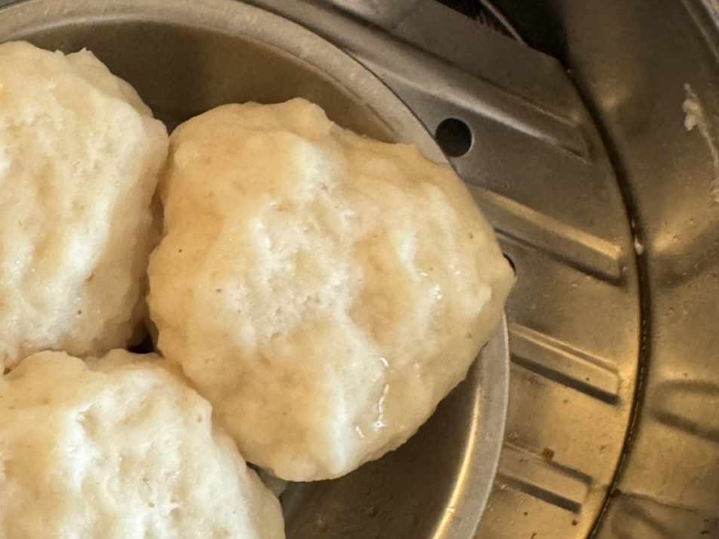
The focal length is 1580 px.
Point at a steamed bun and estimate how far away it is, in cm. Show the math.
Location: (320, 285)
Edge pixels: (212, 111), (412, 433)
Size in pixels = √((412 - 212)² + (433 - 111)²) = 379 px
Actual size ≈ 5.6 cm
Depth = focal length × actual size / size in pixels = 1580 × 5.6 / 379 = 23.3 cm
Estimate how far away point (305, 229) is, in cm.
23.3
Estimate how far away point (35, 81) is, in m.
0.236
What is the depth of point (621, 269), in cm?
28.2
